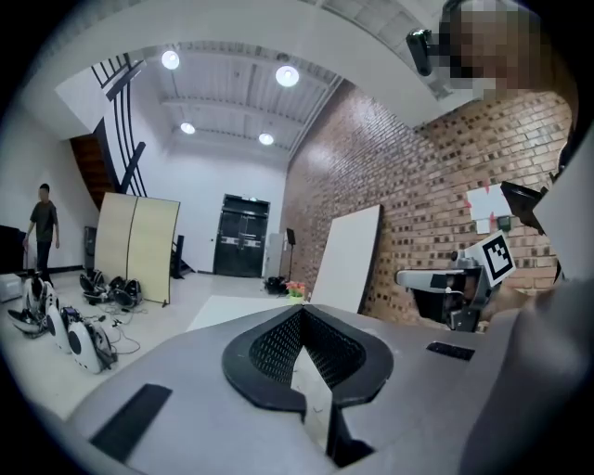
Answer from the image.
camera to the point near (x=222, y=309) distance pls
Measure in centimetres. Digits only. 77
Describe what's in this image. A fisheye view of a large indoor room with a brick wall, leaning panels, dark double doors, a person walking on the left, white and black wheeled devices with cables on the floor, and a grey surface with a black gripper in front.
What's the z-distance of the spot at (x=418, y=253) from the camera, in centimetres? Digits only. 98
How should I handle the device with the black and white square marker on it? Hold it by its body and keep the marker flat, clean and uncovered.
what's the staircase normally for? It lets people walk up and down between floors.
